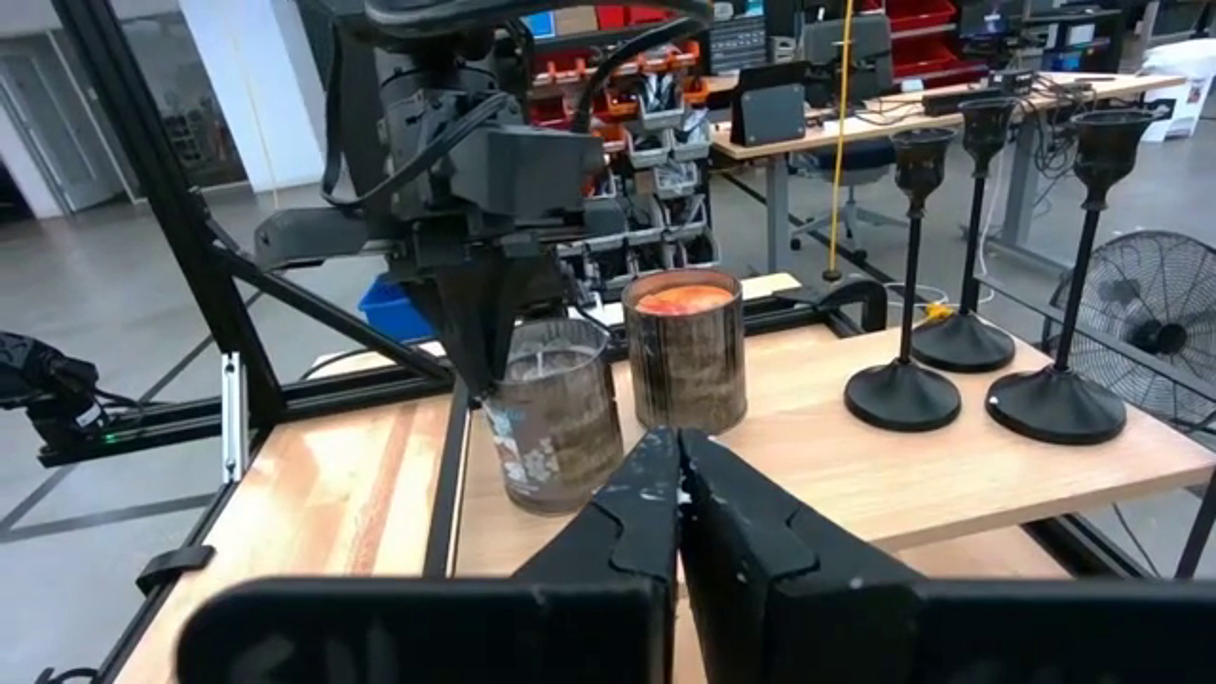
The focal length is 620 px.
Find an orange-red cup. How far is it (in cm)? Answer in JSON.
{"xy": [686, 350], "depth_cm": 37.0}
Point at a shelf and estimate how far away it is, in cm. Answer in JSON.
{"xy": [950, 466], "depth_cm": 34.1}
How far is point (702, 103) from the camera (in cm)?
231.8
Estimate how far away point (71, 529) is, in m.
1.995
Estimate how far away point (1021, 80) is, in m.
2.498
